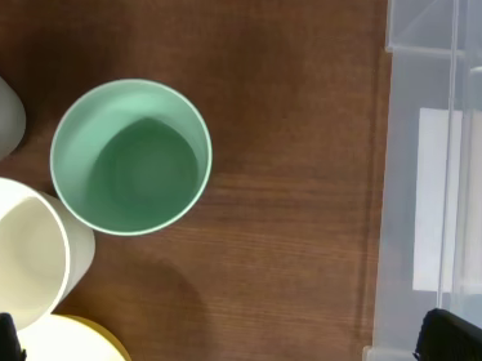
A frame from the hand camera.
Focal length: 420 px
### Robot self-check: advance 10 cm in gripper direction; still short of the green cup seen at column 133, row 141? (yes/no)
Yes

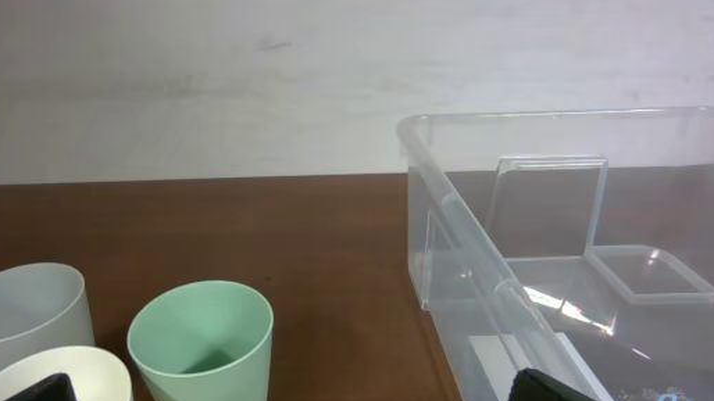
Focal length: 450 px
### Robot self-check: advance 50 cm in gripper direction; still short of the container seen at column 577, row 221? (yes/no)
No

